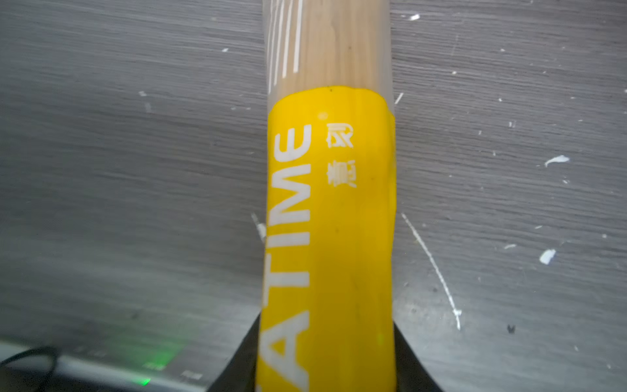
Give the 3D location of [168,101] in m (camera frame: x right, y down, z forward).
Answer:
(-0.113, -0.059, 0.161)

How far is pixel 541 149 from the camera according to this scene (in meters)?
0.149

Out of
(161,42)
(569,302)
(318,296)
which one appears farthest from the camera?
(161,42)

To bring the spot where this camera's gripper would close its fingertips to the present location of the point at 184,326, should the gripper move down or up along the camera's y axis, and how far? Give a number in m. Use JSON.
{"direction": "down", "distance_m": 0.039}

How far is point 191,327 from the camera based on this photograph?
15.1 centimetres

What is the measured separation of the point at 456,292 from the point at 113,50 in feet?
0.968

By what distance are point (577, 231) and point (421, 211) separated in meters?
0.102

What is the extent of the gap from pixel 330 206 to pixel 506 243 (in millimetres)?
146

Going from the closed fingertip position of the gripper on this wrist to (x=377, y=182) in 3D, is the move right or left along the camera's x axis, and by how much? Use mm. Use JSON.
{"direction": "right", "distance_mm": 20}

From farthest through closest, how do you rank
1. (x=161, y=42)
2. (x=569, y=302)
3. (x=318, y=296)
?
(x=161, y=42), (x=569, y=302), (x=318, y=296)

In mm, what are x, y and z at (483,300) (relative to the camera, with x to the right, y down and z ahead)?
(106, 69, 145)

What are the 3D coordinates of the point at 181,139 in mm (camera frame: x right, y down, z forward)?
(-102, -33, 159)

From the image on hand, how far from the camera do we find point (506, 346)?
14.2cm

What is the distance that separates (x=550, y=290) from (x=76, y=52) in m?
0.371

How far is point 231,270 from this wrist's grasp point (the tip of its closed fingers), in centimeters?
8.6

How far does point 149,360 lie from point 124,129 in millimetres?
153

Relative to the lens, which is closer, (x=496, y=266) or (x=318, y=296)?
(x=318, y=296)

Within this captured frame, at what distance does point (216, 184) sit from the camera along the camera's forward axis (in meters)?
0.156

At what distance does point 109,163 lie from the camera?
16.0 centimetres

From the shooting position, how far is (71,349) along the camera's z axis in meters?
0.153

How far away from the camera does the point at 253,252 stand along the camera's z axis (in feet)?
0.501

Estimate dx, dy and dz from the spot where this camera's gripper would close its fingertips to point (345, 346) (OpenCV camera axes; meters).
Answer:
(0.007, -0.013, -0.039)

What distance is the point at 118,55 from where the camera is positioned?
16.5cm

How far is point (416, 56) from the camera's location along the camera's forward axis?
0.156 meters

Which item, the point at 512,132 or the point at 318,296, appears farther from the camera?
the point at 512,132

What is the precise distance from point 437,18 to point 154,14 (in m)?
0.209
